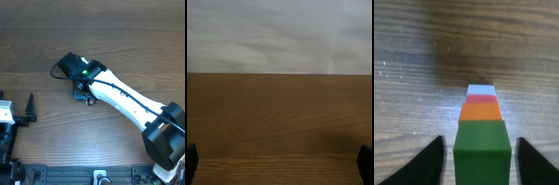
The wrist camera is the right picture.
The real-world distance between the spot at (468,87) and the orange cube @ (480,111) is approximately 2 inches.
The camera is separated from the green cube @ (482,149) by 3 inches.
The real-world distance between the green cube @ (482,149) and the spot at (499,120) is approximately 1 inch.
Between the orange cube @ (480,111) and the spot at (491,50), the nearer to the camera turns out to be the orange cube @ (480,111).
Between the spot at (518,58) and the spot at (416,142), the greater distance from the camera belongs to the spot at (416,142).
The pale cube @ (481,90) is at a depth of 6 inches.
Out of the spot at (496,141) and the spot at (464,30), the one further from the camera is the spot at (464,30).
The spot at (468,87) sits 6 inches from the camera.
